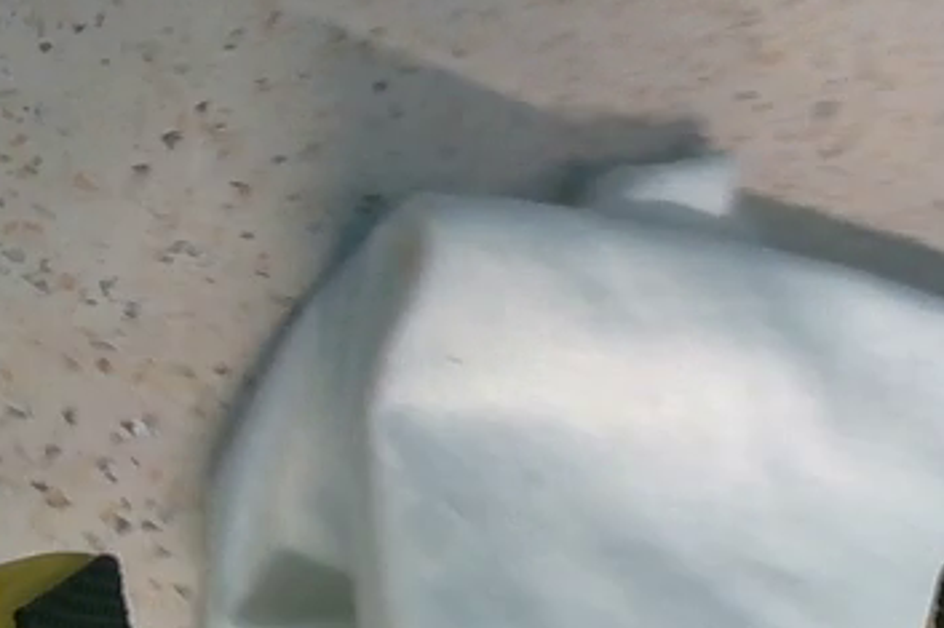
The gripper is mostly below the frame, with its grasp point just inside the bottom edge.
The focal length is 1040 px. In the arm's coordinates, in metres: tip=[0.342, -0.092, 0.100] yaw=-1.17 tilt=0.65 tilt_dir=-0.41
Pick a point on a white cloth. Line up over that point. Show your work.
White cloth: at (597, 498)
Spot straight below the gripper: (258, 412)
Gap right in the picture ≈ 0.052 m
Gap up in the picture ≈ -0.016 m
Picture right, in the arm's axes = (cos(yaw), sin(yaw)) = (cos(-1.17), sin(-1.17)) = (0.390, -0.921)
Picture up, in the arm's axes = (-sin(yaw), cos(yaw)) = (0.921, 0.390)
Move = gap right · picture right + gap up · picture up = 0.052 · (0.390, -0.921) + (-0.016) · (0.921, 0.390) = (0.006, -0.054) m
New position = tip + move = (0.342, -0.092) + (0.006, -0.054) = (0.348, -0.146) m
Length of the move = √(0.006² + (-0.054)²) = 0.054 m
Lined up before moving (within 0.02 m)? 0.054 ≥ 0.02, so no
